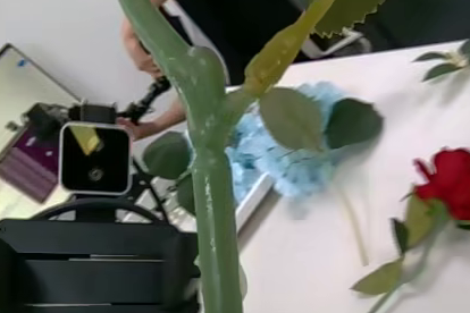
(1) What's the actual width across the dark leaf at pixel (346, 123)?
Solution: about 0.077 m
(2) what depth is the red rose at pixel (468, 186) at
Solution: about 0.384 m
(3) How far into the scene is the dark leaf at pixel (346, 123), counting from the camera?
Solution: about 0.646 m
